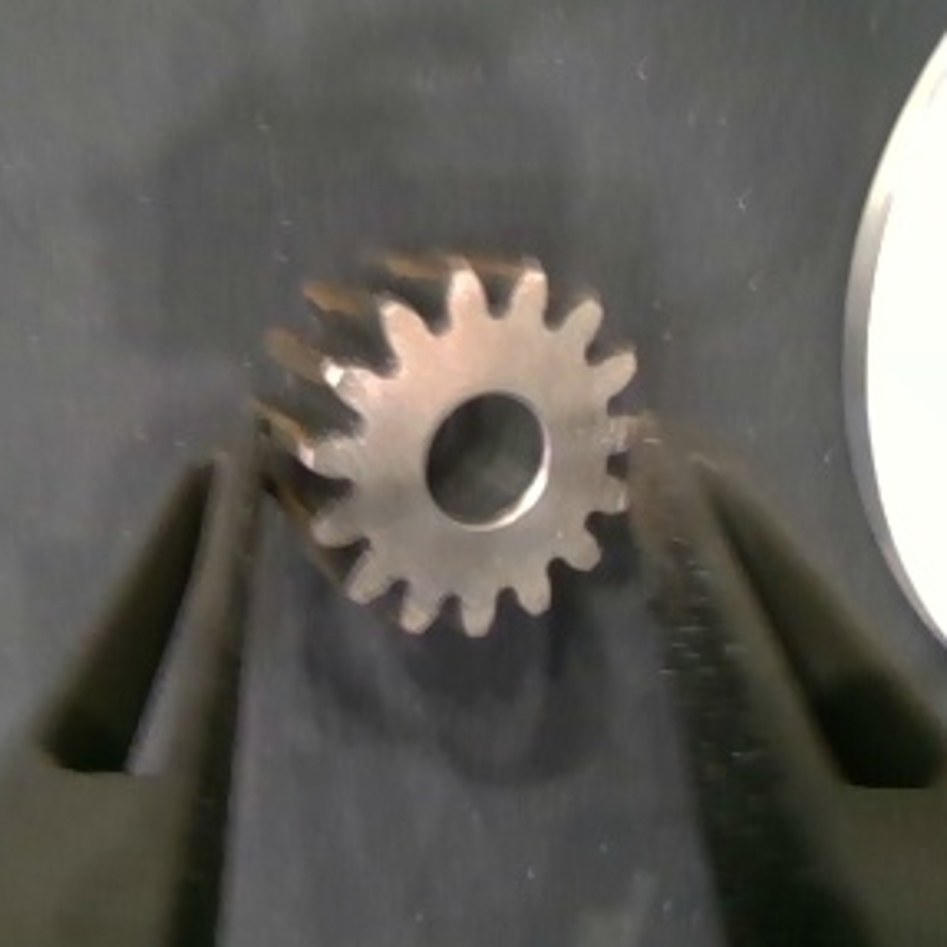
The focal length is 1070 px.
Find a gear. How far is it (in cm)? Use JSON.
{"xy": [447, 430], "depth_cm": 12.9}
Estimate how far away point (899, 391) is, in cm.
14.3
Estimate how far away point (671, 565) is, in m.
0.109
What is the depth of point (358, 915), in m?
0.168
